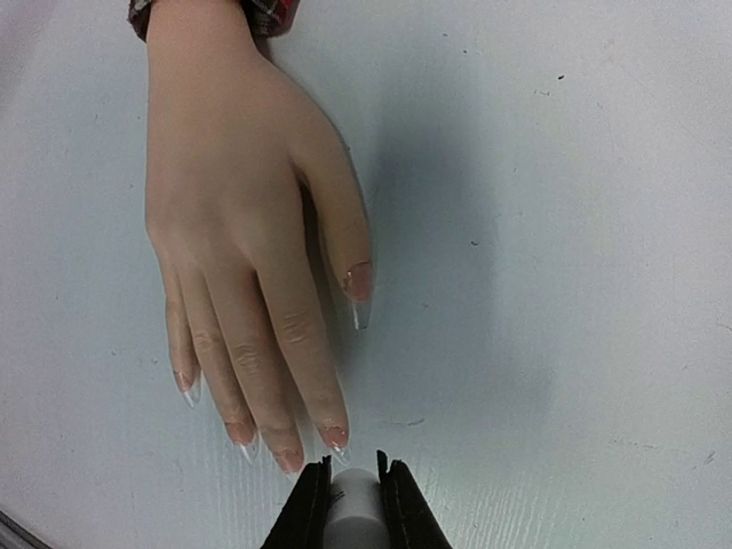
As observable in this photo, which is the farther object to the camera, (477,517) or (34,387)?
(34,387)

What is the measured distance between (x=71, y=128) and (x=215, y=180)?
0.152 m

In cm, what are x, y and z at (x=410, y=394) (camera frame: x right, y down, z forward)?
(2.0, 4.6, 14.6)

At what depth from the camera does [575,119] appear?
0.146 meters

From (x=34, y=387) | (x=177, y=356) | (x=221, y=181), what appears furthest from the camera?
(x=34, y=387)

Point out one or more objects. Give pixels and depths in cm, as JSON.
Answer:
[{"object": "short pale cap", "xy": [352, 495], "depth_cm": 7.6}, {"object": "table", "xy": [572, 229], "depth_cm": 14.3}]

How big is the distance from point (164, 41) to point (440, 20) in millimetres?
128

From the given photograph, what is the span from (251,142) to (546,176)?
11.6cm

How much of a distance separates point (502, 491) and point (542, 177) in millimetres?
129

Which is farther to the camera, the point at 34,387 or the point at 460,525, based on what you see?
the point at 34,387

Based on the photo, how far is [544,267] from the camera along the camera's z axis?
143mm

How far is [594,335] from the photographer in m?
0.137

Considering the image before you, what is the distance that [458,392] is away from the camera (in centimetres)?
14.4

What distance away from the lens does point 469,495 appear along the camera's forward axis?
13.8 centimetres

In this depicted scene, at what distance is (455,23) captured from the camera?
15.8 centimetres

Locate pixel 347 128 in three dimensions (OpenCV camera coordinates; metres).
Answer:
(-0.004, -0.062, 0.160)

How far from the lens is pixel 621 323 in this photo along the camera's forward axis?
136 mm

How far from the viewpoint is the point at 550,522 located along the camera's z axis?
0.431ft
